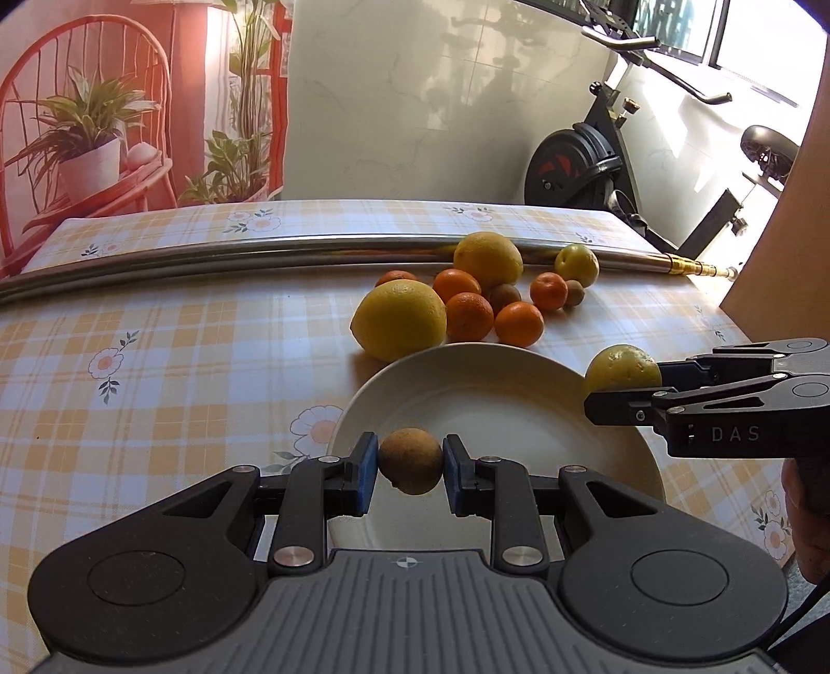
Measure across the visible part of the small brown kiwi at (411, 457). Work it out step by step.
True span ≈ 2.4 cm
Opposite edges: (411, 427), (411, 495)
Span in pixels = 495 - 427 = 68 px
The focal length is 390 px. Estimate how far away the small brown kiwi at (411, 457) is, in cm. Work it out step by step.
Distance from the camera = focal length · true span / span in pixels = 390 · 2.4 / 68 = 13.8 cm
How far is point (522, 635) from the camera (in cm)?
4.2
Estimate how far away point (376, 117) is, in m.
1.20
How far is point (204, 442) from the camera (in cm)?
19.9
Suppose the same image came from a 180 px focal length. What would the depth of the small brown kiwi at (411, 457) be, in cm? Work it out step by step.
Distance from the camera = focal length · true span / span in pixels = 180 · 2.4 / 68 = 6.4 cm
